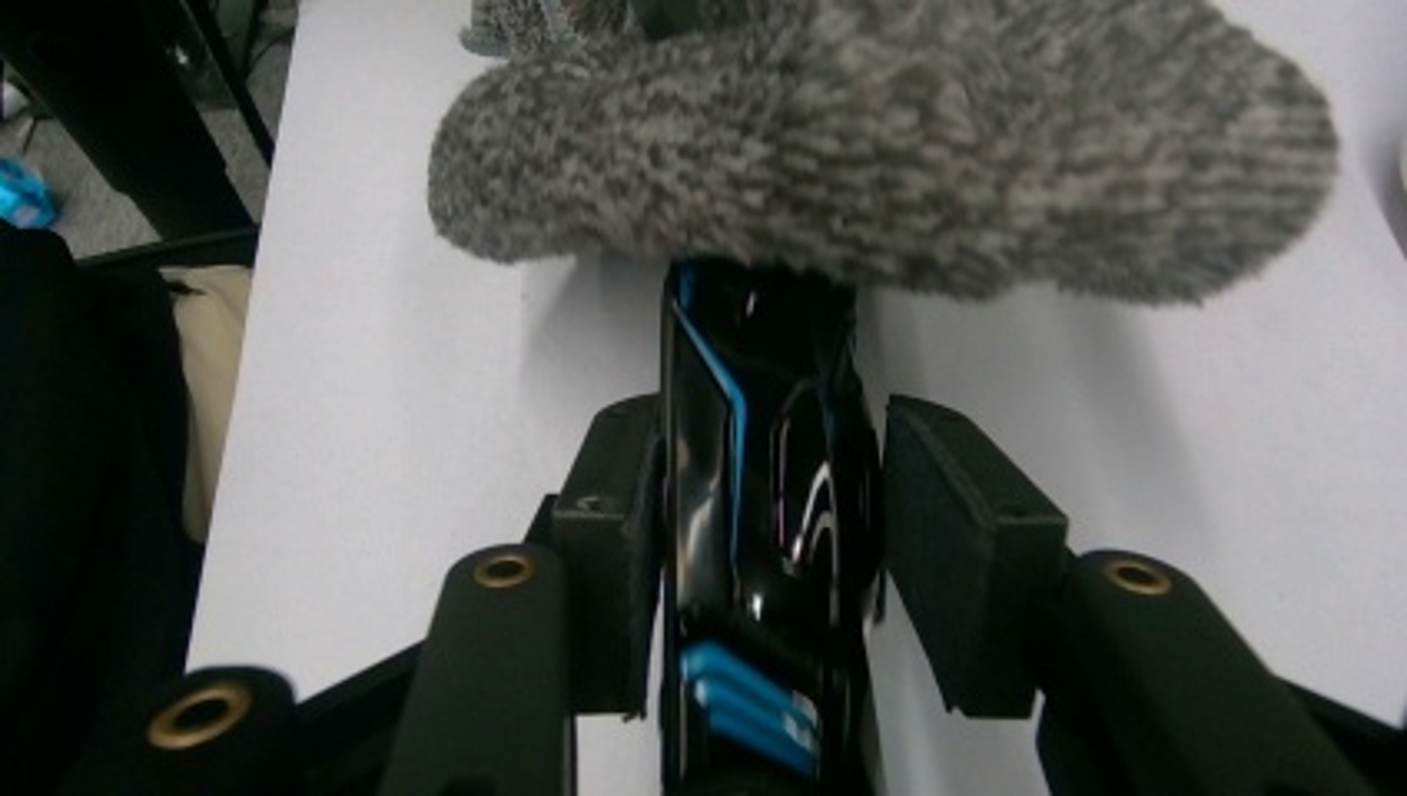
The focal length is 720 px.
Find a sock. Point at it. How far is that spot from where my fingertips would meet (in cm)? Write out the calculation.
Where the fingertips would meet: pixel (759, 439), depth ≈ 11.2 cm
Sock: pixel (897, 150), depth ≈ 7.8 cm
Ahead = object depth - fingertip depth = 7.8 - 11.2 = -3.4 cm
Right of the fingertips ≈ 1.2 cm
Down from the fingertips ≈ -3.3 cm
Straight-line distance = √(ahead² + right² + down²) = √((-3.4)² + 1.2² + (-3.3)²) = 4.9 cm
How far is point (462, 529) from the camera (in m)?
0.15
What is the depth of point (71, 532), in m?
0.20
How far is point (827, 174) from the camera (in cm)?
8.0
